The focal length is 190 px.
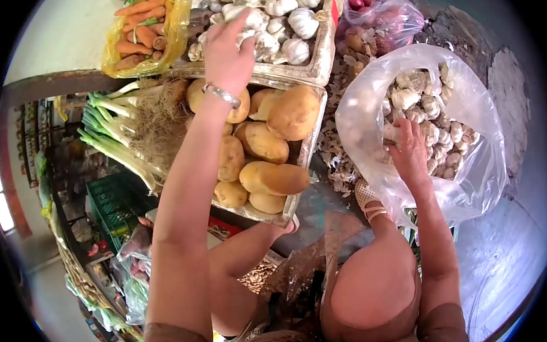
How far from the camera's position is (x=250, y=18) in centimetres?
22.3

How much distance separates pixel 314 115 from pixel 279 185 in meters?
0.137

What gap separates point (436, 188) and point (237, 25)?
0.515 metres

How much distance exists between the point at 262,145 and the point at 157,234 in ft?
0.811

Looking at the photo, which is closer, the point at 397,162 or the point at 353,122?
the point at 397,162

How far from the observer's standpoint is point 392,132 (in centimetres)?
34.0

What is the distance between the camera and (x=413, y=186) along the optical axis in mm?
287

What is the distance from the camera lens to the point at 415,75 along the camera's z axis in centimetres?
25.6

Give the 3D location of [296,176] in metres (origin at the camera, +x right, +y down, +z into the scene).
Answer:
(0.041, 0.009, 0.331)

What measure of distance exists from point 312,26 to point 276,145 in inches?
9.54

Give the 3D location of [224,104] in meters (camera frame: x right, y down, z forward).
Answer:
(-0.061, -0.082, 0.218)

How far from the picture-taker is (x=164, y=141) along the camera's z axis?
39.5 cm

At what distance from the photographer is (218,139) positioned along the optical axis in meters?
0.226

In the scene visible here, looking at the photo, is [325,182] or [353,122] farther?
[325,182]

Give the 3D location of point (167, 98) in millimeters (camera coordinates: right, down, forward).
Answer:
(-239, -160, 349)

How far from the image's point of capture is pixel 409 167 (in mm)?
296

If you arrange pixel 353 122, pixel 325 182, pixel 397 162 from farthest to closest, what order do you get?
1. pixel 325 182
2. pixel 353 122
3. pixel 397 162

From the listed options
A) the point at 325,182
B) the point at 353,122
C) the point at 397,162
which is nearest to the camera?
the point at 397,162

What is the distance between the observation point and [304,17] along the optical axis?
24.5 centimetres

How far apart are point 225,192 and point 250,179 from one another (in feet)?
0.298

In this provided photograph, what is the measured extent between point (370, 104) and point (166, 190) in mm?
397

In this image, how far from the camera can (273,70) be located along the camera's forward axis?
0.316 m
